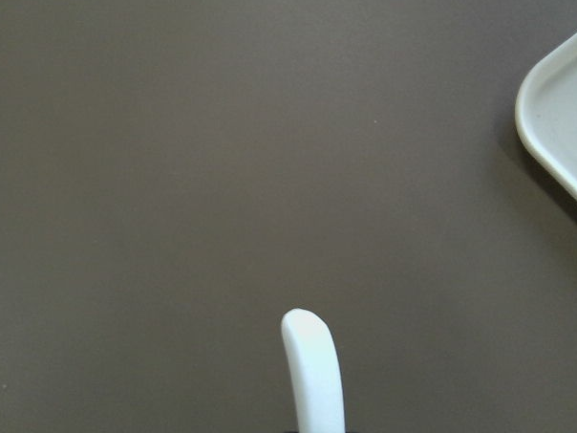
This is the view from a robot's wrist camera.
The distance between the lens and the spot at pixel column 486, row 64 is 24.1 cm.
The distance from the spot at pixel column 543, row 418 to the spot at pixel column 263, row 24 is 26.8 cm.
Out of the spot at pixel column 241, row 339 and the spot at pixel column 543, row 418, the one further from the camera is the spot at pixel column 241, row 339.
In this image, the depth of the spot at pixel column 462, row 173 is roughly 23.5 cm.
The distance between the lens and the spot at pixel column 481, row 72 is 24.1 cm.
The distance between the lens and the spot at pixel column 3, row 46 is 35.1 cm.
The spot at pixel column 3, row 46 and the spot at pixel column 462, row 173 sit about 36.0 cm from each other.
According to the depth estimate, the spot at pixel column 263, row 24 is 28.5 cm from the camera.
